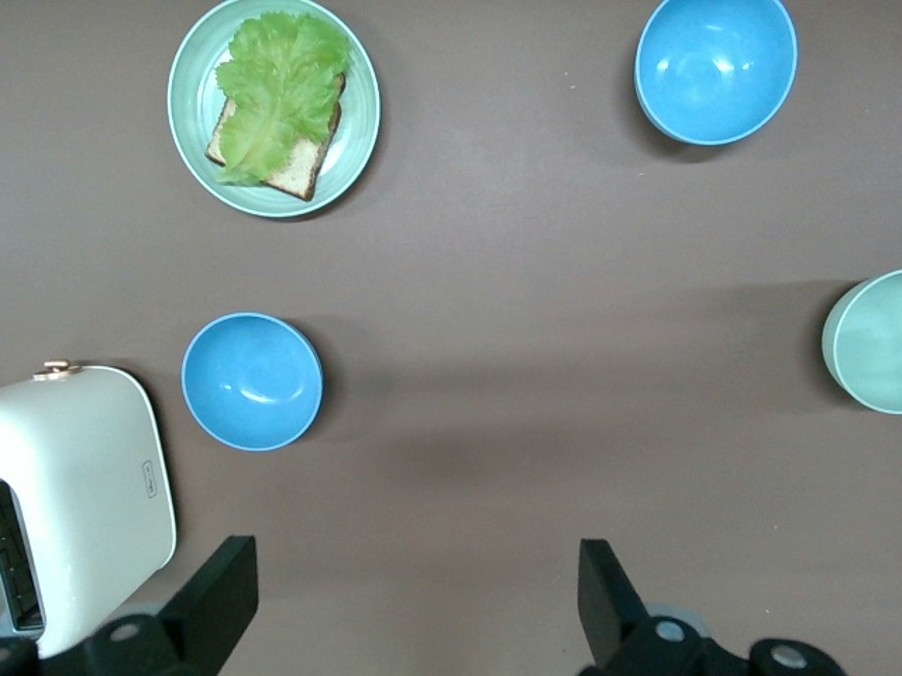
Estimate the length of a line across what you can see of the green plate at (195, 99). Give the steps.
Actual span: about 19.9 cm
Edge pixels: (168, 109), (379, 109)
Span in the image = 379 - 168 = 211 px
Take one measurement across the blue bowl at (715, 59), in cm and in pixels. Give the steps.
Actual span: about 13.1 cm
Edge pixels: (634, 72), (794, 72)
Span in the image = 794 - 634 = 160 px
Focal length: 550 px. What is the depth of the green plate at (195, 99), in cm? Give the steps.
Depth = focal length * actual span / span in the image = 550 * 19.9 / 211 = 51.9 cm
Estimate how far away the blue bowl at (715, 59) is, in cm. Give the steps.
Depth = focal length * actual span / span in the image = 550 * 13.1 / 160 = 45.0 cm
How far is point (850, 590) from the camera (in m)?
0.58
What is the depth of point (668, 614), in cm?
59.6
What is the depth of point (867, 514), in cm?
56.9
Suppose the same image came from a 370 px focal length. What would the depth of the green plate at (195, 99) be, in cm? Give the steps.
Depth = focal length * actual span / span in the image = 370 * 19.9 / 211 = 34.9 cm
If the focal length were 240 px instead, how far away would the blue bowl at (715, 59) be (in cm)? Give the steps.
Depth = focal length * actual span / span in the image = 240 * 13.1 / 160 = 19.6 cm
